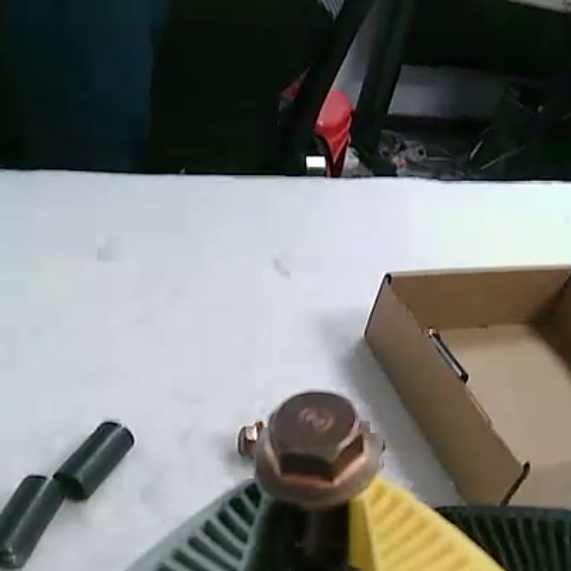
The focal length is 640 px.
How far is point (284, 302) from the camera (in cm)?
41.2
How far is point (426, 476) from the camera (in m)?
0.332
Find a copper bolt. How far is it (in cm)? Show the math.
Location: (315, 452)
Endpoints: (276, 409), (351, 497)
Apparent size = sqrt((351 - 276)^2 + (497 - 409)^2) = 116 px
Real size: about 2.0 cm
Distance = focal length * real size / apparent size = 640 * 2.0 / 116 = 11.0 cm
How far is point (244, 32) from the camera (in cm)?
62.2
